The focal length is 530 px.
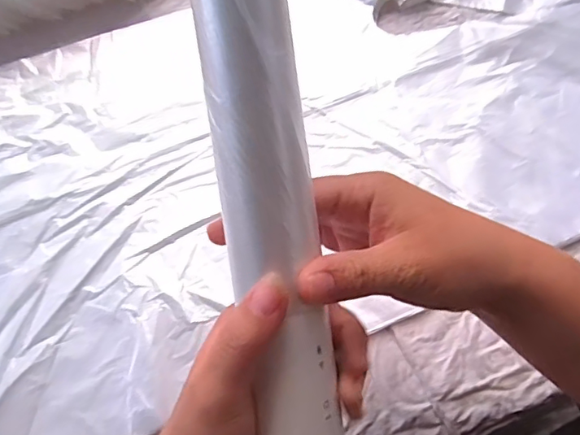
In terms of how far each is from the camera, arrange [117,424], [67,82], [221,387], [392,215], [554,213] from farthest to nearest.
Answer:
[67,82] → [554,213] → [117,424] → [392,215] → [221,387]

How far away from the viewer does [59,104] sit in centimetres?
42.6

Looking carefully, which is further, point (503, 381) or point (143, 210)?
point (143, 210)

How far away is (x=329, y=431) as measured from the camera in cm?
23.3

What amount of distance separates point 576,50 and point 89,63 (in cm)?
40.9

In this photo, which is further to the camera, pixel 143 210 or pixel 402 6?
pixel 402 6

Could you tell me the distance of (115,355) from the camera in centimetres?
35.6

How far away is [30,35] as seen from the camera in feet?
1.537

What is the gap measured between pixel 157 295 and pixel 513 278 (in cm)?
23.3

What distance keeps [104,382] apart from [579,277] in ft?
0.922

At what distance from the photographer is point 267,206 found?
0.221 m

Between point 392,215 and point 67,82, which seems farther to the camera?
point 67,82

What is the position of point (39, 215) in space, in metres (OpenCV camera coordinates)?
(-0.175, -0.003, 0.394)

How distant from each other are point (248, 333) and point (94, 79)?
30.8cm

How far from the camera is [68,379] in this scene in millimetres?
353

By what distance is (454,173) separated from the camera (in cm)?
39.1

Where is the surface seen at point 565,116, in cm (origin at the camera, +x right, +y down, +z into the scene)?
(22.3, -8.1, 40.5)

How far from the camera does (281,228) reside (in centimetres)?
22.2

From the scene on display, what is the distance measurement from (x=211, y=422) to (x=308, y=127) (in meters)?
0.248

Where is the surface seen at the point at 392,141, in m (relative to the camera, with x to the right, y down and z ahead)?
(0.081, -0.059, 0.404)

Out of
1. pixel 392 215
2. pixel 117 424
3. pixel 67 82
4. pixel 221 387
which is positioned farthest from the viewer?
pixel 67 82

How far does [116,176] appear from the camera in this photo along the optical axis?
1.326 feet

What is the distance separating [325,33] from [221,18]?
0.253 meters
